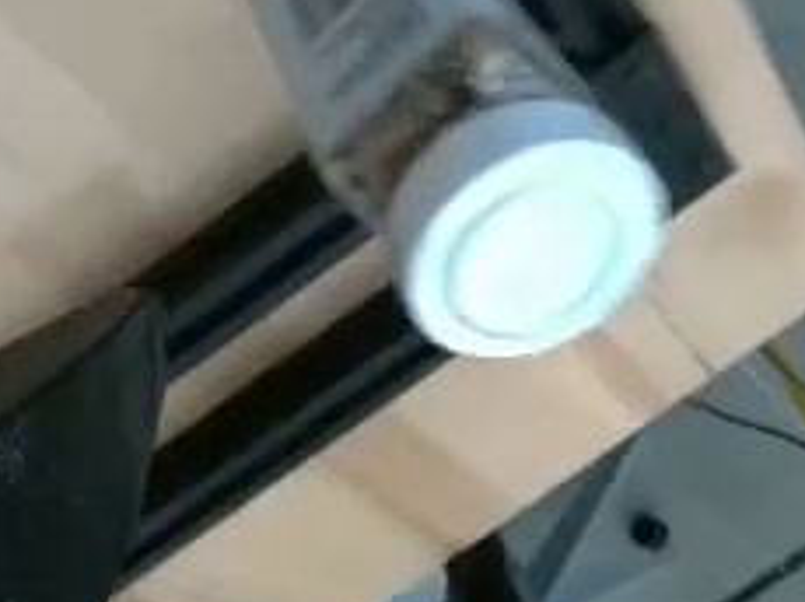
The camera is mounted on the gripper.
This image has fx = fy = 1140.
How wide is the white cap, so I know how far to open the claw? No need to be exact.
44 mm
